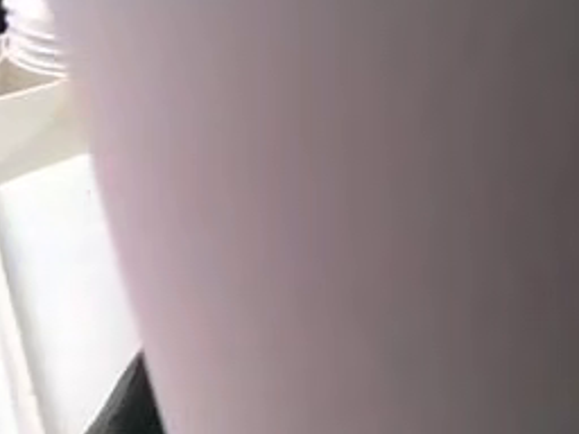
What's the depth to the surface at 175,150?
Around 5.4 cm.

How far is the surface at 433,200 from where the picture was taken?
Around 4.8 cm.

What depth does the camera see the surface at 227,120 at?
Around 5.1 cm.

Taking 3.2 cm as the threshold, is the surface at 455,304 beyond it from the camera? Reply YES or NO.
YES.

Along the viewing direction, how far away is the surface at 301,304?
Around 5.3 cm.

